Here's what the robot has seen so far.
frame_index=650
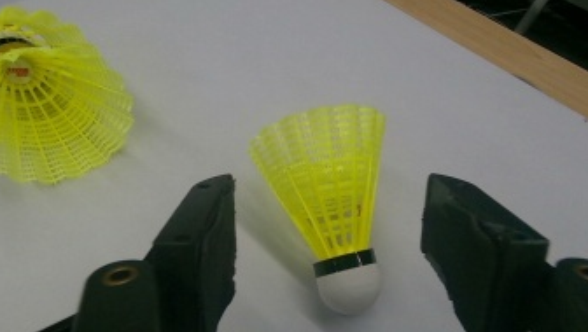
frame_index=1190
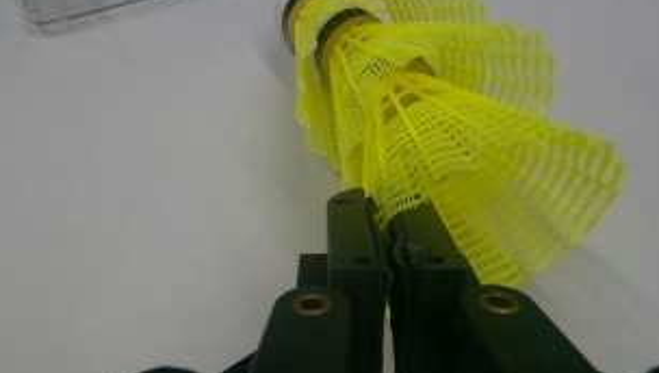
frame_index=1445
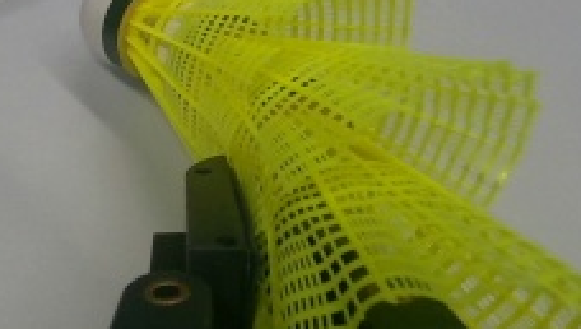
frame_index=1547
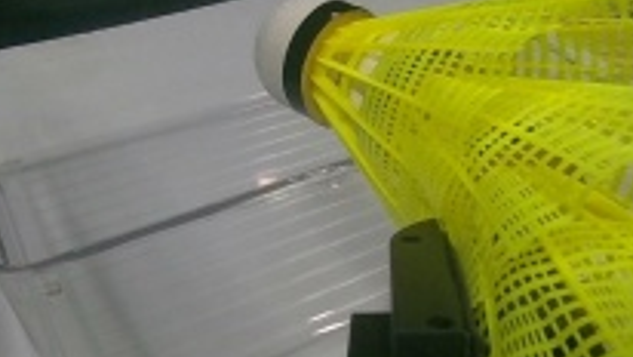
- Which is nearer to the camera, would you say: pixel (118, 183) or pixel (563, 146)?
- Pixel (563, 146)
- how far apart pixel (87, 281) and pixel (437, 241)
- About 110 millimeters
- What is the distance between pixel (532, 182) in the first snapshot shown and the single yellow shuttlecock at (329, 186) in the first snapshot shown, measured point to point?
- About 147 millimeters
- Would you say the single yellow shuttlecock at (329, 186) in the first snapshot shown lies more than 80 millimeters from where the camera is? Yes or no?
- Yes
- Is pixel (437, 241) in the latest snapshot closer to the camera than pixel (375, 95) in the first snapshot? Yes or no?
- Yes
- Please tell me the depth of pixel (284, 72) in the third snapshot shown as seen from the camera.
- About 88 millimeters
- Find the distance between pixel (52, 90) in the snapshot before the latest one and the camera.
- About 147 millimeters
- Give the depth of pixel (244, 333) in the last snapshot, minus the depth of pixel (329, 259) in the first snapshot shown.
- 87 millimeters
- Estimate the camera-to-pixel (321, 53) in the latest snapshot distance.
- About 129 millimeters
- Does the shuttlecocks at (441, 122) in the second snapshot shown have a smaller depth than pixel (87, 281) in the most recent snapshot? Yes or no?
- Yes
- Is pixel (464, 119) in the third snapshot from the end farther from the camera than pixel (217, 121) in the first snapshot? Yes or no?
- No
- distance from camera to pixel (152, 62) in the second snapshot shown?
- About 187 millimeters
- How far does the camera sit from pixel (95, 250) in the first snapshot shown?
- About 165 millimeters
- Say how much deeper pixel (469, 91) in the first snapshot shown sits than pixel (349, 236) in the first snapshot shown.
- About 113 millimeters
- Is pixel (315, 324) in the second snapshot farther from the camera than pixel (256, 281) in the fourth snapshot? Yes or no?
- No
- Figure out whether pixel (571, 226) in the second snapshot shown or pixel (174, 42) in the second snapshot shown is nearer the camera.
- Pixel (571, 226) in the second snapshot shown
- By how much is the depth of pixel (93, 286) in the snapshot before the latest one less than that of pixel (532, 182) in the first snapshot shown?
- 106 millimeters
